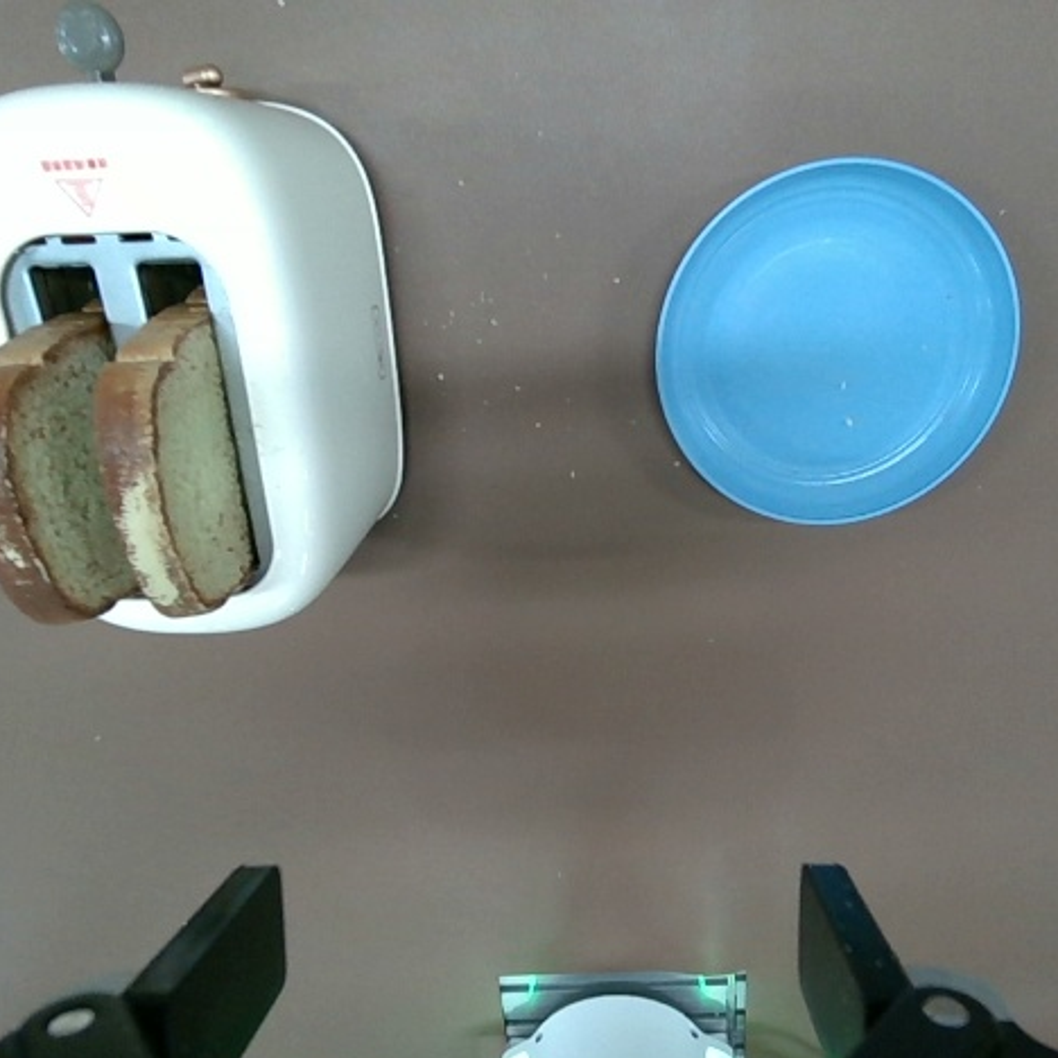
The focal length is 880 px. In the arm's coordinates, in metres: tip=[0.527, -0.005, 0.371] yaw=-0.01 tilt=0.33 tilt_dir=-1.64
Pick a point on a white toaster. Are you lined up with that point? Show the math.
White toaster: at (123, 193)
Where the gripper would land: (591, 392)
Error right in the image ≈ -0.165 m
Error up in the image ≈ 0.118 m
Image right, in the arm's axes = (cos(yaw), sin(yaw)) = (cos(-0.01), sin(-0.01)) = (1.000, -0.010)
Image up, in the arm's axes = (-sin(yaw), cos(yaw)) = (0.010, 1.000)
Move = error right × image right + error up × image up = -0.165 × (1.000, -0.010) + 0.118 × (0.010, 1.000) = (-0.164, 0.120) m
New position = tip + move = (0.527, -0.005) + (-0.164, 0.120) = (0.363, 0.115) m
Length of the move = √((-0.164)² + 0.120²) = 0.203 m
Lined up (within 0.02 m)? 0.203 ≥ 0.02, so no
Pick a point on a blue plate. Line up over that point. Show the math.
Blue plate: at (842, 326)
Where the gripper would land: (591, 392)
Error right in the image ≈ 0.142 m
Error up in the image ≈ 0.036 m
Image right, in the arm's axes = (cos(yaw), sin(yaw)) = (cos(-0.01), sin(-0.01)) = (1.000, -0.010)
Image up, in the arm's axes = (-sin(yaw), cos(yaw)) = (0.010, 1.000)
Move = error right × image right + error up × image up = 0.142 × (1.000, -0.010) + 0.036 × (0.010, 1.000) = (0.142, 0.035) m
New position = tip + move = (0.527, -0.005) + (0.142, 0.035) = (0.669, 0.030) m
Length of the move = √(0.142² + 0.035²) = 0.146 m
Lined up before the move (within 0.02 m)? 0.146 ≥ 0.02, so no
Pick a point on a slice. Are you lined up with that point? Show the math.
Slice: at (163, 419)
Where the gripper would land: (591, 392)
Error right in the image ≈ -0.140 m
Error up in the image ≈ 0.048 m (measured in the arm's xy plane; from this camera angle, the point appears below the landing spot)
Image right, in the arm's axes = (cos(yaw), sin(yaw)) = (cos(-0.01), sin(-0.01)) = (1.000, -0.010)
Image up, in the arm's axes = (-sin(yaw), cos(yaw)) = (0.010, 1.000)
Move = error right × image right + error up × image up = -0.140 × (1.000, -0.010) + 0.048 × (0.010, 1.000) = (-0.140, 0.049) m
New position = tip + move = (0.527, -0.005) + (-0.140, 0.049) = (0.387, 0.044) m
Length of the move = √((-0.140)² + 0.049²) = 0.148 m
Lined up (within 0.02 m)? 0.148 ≥ 0.02, so no
